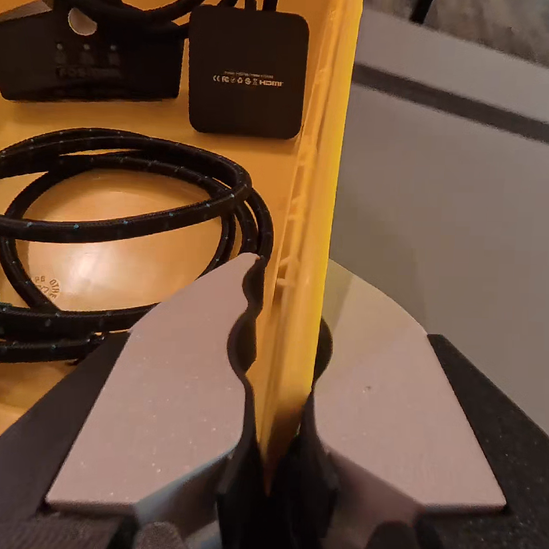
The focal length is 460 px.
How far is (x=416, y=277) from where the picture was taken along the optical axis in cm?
30.3

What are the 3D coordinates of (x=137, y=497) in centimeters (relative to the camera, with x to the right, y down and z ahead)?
(-1.9, 3.1, 6.4)

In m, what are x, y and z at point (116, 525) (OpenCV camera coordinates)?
(-0.021, 0.034, 0.061)

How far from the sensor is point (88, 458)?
6.9 centimetres

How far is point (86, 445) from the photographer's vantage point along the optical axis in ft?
0.234

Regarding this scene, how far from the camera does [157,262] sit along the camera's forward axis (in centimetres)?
21.1

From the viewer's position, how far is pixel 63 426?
0.244 ft

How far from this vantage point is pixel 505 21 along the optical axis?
2747 millimetres

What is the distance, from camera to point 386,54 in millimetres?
503

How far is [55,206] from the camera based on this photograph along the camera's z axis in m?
0.220

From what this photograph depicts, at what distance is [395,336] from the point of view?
9.4cm
